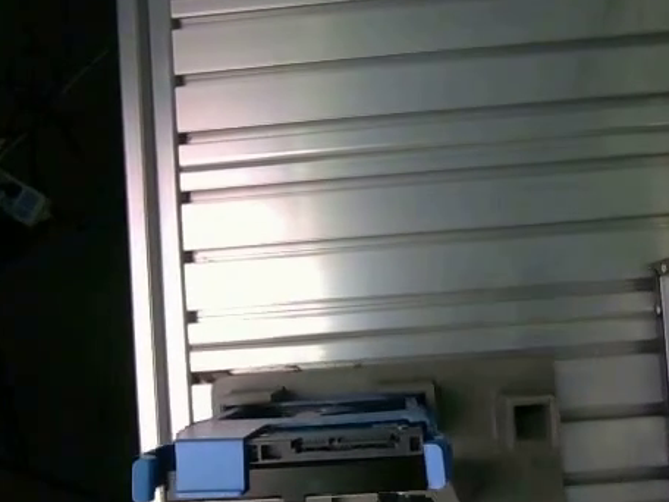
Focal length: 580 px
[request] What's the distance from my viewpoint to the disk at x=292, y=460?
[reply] About 21.4 centimeters
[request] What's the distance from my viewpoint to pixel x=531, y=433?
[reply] About 33.0 centimeters
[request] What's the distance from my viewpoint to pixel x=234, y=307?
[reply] About 38.2 centimeters
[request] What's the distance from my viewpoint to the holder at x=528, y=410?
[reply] About 32.8 centimeters
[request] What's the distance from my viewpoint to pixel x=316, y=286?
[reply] About 37.8 centimeters
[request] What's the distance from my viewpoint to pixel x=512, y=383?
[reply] About 35.3 centimeters
